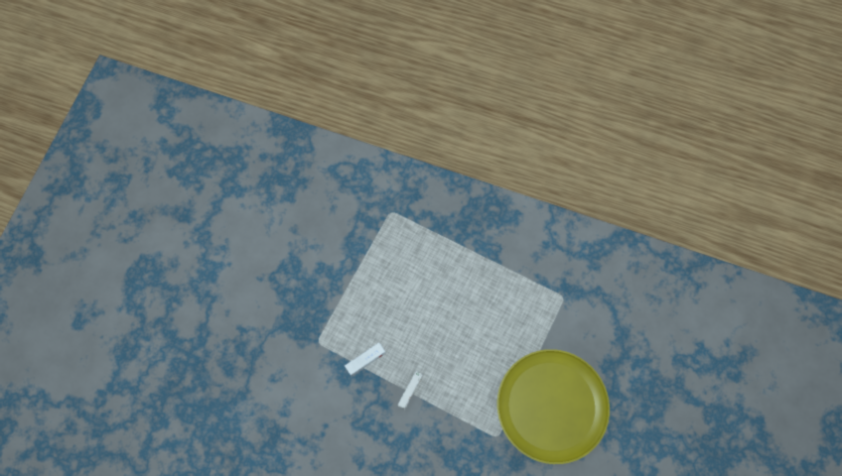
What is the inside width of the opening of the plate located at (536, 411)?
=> 15.0 cm
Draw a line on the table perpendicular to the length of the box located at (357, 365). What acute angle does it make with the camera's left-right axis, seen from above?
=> 56 deg
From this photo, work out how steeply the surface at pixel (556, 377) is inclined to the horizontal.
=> 0 deg
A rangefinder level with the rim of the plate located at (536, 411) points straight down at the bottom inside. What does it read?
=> 1.0 cm
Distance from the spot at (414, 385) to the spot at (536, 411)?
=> 17.3 cm
